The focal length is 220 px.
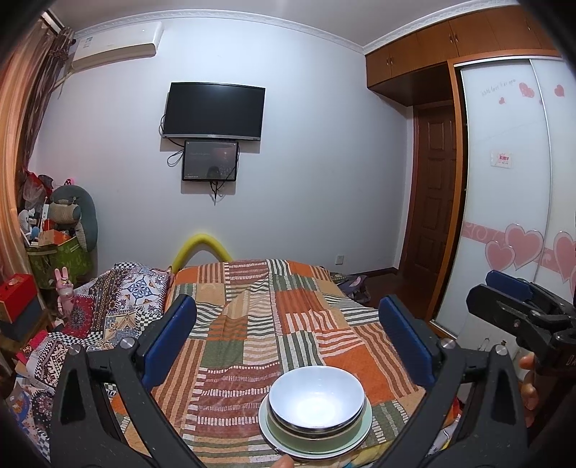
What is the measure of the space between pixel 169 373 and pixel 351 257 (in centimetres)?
203.6

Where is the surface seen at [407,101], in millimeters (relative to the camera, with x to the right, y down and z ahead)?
(1325, -1470, 1892)

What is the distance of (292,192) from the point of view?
5.855 ft

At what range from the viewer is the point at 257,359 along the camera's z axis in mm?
456

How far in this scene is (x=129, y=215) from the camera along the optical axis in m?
1.333

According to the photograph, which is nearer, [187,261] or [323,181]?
[187,261]

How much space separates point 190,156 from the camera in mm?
1359

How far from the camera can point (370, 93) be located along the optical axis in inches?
72.70

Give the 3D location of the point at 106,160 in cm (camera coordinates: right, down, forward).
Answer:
(-136.6, -53.7, 116.0)

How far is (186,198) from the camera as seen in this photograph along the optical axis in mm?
1485

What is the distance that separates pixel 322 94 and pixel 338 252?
1.484m

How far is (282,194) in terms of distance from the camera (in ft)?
5.759

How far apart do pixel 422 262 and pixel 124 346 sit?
2498mm

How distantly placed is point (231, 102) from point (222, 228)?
95.1 cm

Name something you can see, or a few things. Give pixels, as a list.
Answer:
- plate (268, 430)

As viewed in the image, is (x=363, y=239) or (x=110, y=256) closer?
(x=110, y=256)

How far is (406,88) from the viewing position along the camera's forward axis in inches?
62.59

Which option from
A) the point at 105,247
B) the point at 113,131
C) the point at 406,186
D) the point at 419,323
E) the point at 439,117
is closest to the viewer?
the point at 419,323
